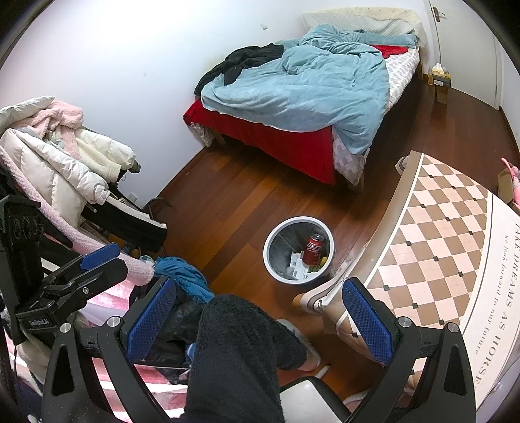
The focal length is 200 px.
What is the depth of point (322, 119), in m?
0.649
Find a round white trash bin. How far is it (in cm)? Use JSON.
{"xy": [289, 237], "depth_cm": 78.0}
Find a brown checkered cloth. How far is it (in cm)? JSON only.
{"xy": [425, 276], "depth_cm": 30.8}
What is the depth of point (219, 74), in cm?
138.9
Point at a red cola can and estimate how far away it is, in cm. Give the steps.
Pixel: (311, 254)
Opposite edges: (308, 265), (317, 233)
Size in pixels = sqrt((317 - 308)**2 + (265 - 233)**2) = 33 px
Actual size ~ 12.3 cm
Depth = focal length * actual size / size in pixels = 200 * 12.3 / 33 = 74.5 cm
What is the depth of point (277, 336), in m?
0.450
